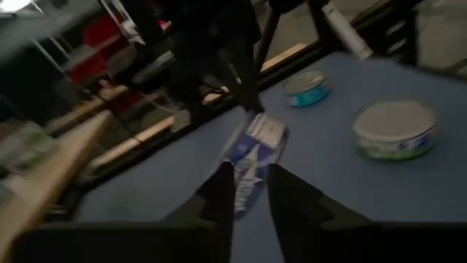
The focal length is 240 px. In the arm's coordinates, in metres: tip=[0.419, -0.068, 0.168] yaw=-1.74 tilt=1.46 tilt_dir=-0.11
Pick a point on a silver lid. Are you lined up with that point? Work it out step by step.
Silver lid: at (305, 80)
Spot straight below the gripper: below the image
Error right in the image ≈ 0.086 m
Error up in the image ≈ 0.362 m
Image right, in the arm's axes = (cos(yaw), sin(yaw)) = (cos(-1.74), sin(-1.74)) = (-0.168, -0.986)
Image up, in the arm's axes = (-sin(yaw), cos(yaw)) = (0.986, -0.168)
Move = error right × image right + error up × image up = 0.086 × (-0.168, -0.986) + 0.362 × (0.986, -0.168) = (0.342, -0.146) m
Target = tip + move = (0.419, -0.068) + (0.342, -0.146) = (0.761, -0.214) m
Distance to move = √(0.342² + (-0.146)²) = 0.372 m
Lined up (within 0.02 m)? 0.372 ≥ 0.02, so no
